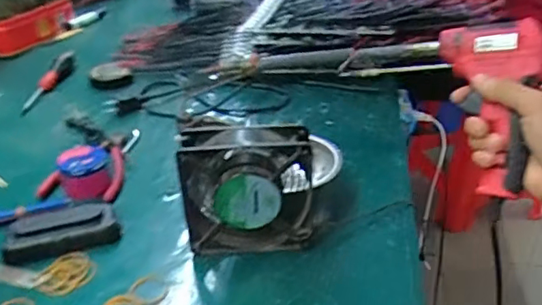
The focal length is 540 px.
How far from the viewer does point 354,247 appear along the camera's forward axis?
1.738ft

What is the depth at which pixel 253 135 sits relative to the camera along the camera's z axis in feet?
1.607

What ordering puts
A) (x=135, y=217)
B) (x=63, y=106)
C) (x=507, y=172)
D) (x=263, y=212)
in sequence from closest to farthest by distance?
(x=507, y=172) < (x=263, y=212) < (x=135, y=217) < (x=63, y=106)

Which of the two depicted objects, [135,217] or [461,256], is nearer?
[135,217]

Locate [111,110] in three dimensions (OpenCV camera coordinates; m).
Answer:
(-0.226, -0.060, 0.769)

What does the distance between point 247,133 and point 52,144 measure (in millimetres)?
341

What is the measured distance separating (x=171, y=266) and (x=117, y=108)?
0.332m

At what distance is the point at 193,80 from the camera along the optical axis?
0.819 metres

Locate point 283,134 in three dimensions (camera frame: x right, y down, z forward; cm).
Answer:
(1.2, -1.7, 49.5)

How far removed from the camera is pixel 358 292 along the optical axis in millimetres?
477

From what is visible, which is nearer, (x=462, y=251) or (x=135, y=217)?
(x=135, y=217)

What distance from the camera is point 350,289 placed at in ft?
1.570

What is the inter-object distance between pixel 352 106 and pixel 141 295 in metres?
0.430

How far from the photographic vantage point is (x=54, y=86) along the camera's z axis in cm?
83.5

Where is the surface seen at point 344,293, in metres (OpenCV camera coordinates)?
(0.066, 0.126, 0.476)

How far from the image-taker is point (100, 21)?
43.64 inches

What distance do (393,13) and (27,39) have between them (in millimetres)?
633

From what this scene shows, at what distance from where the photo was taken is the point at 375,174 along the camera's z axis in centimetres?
63.5

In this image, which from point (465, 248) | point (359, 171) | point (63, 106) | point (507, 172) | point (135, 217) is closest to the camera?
point (507, 172)

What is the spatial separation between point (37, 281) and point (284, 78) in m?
0.445

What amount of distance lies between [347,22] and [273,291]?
0.489m

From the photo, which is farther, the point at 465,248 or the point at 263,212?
the point at 465,248

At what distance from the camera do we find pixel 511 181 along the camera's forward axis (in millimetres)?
442
